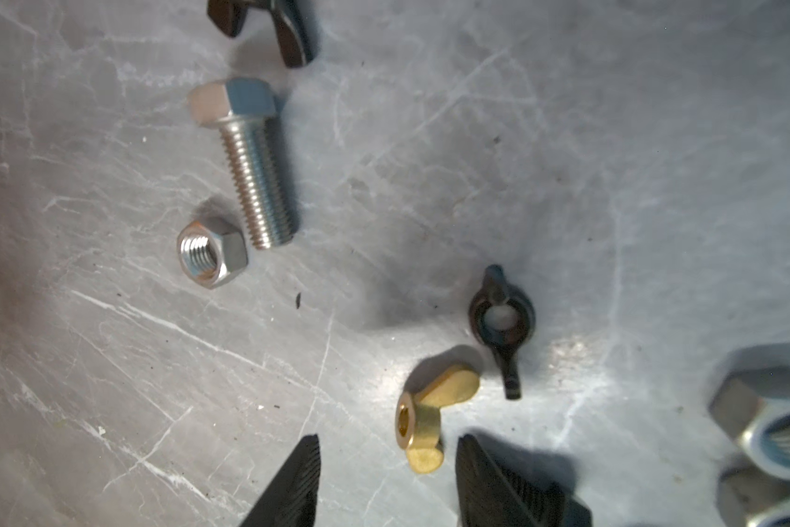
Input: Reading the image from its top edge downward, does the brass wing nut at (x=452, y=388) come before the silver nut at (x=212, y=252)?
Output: No
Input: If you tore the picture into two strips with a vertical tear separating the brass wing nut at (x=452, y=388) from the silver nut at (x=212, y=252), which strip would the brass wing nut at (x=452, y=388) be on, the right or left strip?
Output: Right
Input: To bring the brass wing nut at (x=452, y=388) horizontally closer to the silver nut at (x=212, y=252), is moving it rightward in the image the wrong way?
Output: Yes
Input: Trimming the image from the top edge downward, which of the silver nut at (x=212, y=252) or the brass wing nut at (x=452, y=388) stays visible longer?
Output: The brass wing nut
